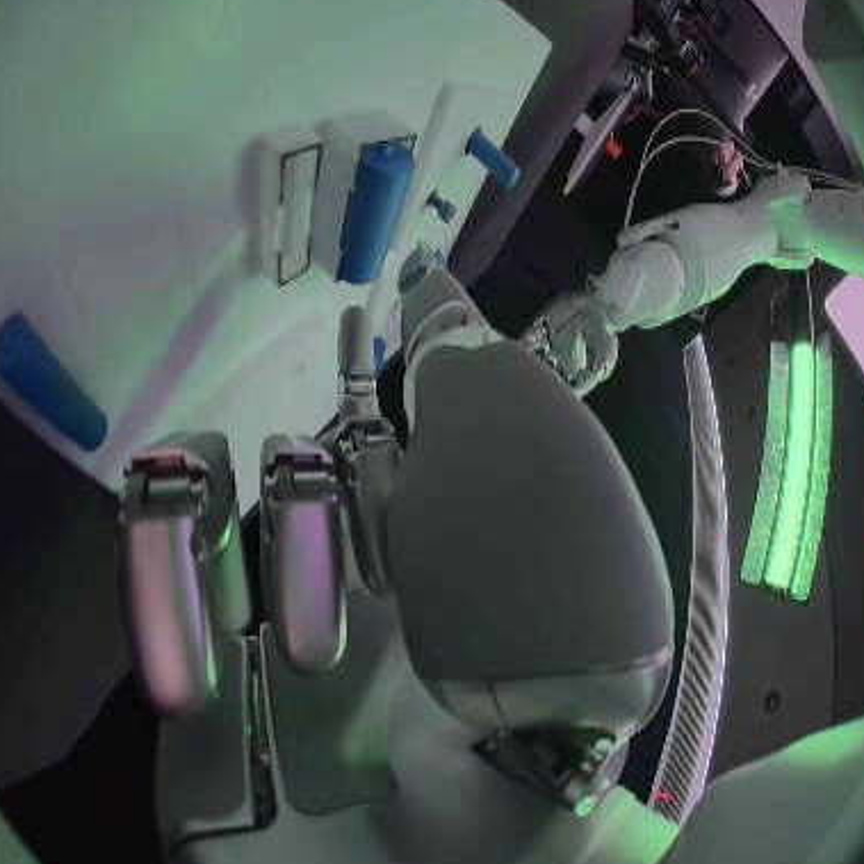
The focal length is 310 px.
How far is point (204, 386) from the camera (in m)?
0.141
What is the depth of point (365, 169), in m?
0.113
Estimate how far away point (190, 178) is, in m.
0.073
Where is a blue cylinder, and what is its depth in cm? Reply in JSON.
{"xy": [384, 172], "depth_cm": 11.4}
